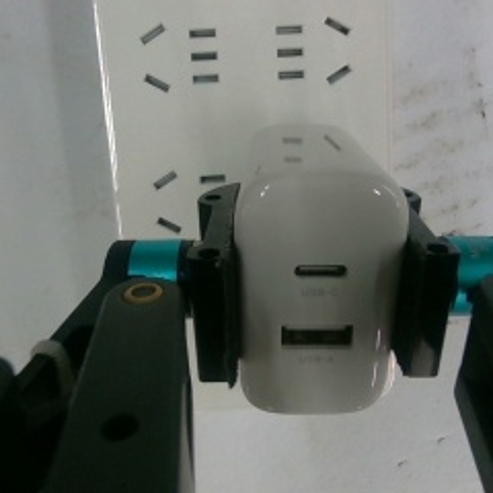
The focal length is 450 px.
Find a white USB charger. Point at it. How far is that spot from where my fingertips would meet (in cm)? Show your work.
Where the fingertips would meet: pixel (303, 272), depth ~ 11.2 cm
White USB charger: pixel (321, 298), depth ~ 9.1 cm
Forward = object depth - fingertip depth = 9.1 - 11.2 = -2.1 cm
Right of the fingertips ~ 0.2 cm
Down from the fingertips ~ 0.4 cm
Distance = sqrt(forward**2 + right**2 + down**2) = sqrt((-2.1)**2 + 0.2**2 + 0.4**2) = 2.1 cm
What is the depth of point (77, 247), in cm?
16.7
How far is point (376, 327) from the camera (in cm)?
9.5
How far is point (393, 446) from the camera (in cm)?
18.7
